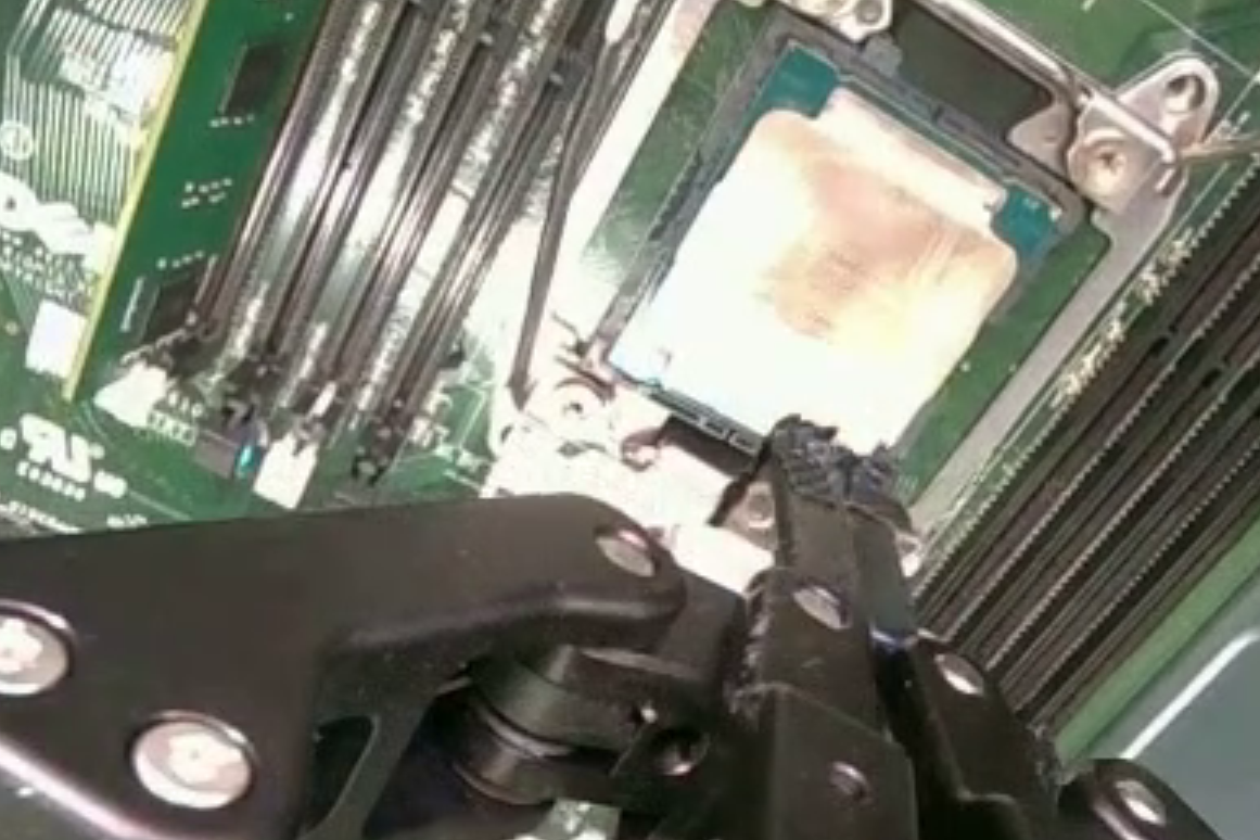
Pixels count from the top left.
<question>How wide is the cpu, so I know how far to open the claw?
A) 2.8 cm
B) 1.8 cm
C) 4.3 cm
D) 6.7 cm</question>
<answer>C</answer>
